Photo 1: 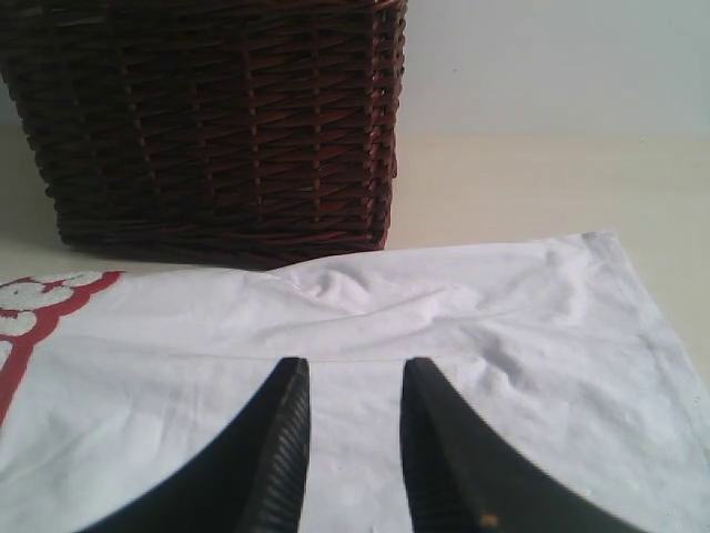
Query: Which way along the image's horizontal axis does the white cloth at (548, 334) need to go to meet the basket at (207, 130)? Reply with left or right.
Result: Left.
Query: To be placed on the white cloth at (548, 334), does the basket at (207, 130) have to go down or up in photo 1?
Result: Down.
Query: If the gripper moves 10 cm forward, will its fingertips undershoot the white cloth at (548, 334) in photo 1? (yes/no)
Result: Yes.
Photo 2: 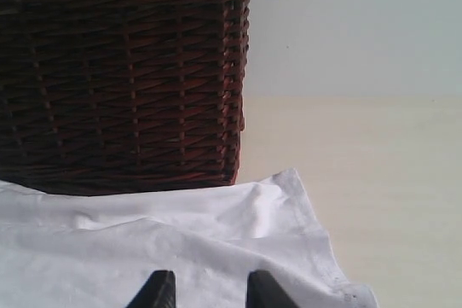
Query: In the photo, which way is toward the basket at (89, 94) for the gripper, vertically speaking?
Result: Up.
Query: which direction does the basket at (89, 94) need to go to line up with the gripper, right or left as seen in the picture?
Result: Right.
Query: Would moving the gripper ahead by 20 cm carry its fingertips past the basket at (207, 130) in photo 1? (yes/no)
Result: No.
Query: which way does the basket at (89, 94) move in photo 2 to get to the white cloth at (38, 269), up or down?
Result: Down.
